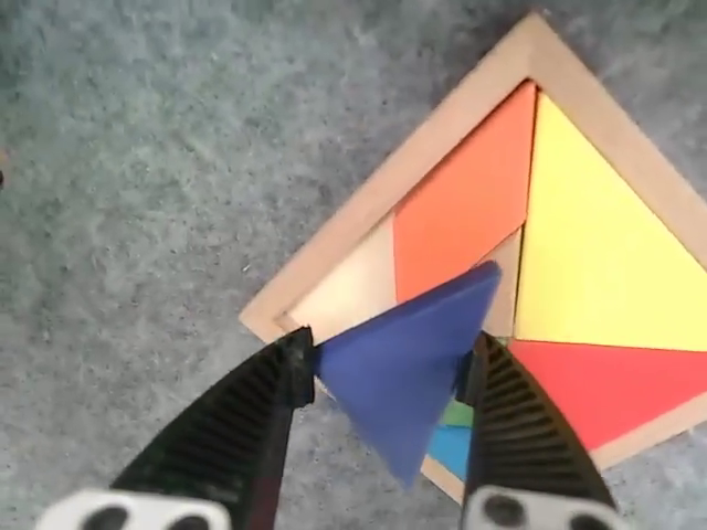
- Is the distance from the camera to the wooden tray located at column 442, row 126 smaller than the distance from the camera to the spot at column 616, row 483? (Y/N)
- Y
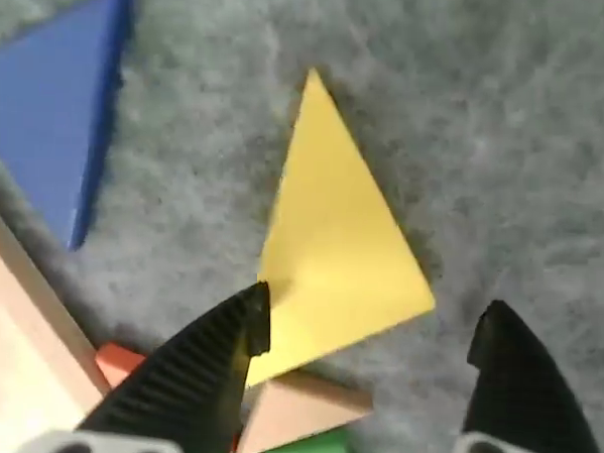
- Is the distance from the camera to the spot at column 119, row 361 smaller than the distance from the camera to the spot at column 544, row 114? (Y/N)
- N
